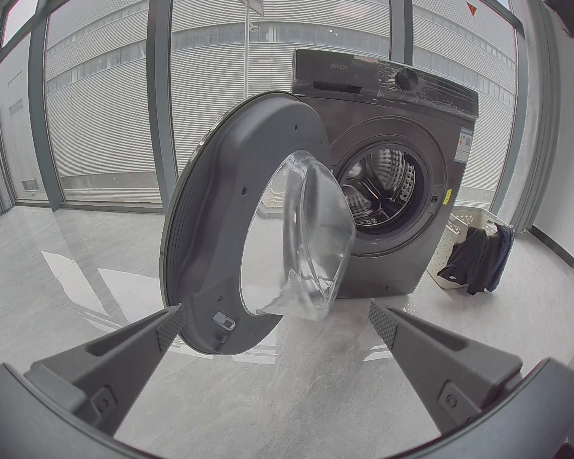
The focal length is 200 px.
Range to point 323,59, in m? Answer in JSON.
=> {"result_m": 0.368}
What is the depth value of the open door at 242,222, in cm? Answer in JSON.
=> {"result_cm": 20.2}
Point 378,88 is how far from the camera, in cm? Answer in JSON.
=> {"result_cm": 39.4}
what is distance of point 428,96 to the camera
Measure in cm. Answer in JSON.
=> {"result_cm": 39.4}
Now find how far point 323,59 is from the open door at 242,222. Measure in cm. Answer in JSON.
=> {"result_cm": 44.8}
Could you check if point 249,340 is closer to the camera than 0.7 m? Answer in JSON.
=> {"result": true}
